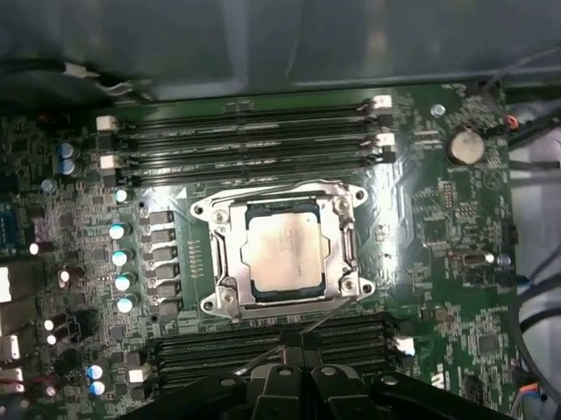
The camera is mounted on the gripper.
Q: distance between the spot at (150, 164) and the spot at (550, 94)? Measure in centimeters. roughly 26.3 centimeters
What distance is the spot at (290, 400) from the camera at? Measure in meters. About 0.093 meters.
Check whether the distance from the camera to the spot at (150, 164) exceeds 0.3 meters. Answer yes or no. No
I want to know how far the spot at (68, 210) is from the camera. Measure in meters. I'd estimate 0.198 meters.
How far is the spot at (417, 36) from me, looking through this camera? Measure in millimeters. The depth is 149 millimeters.
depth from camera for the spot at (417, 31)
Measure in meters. It's 0.143 meters away.
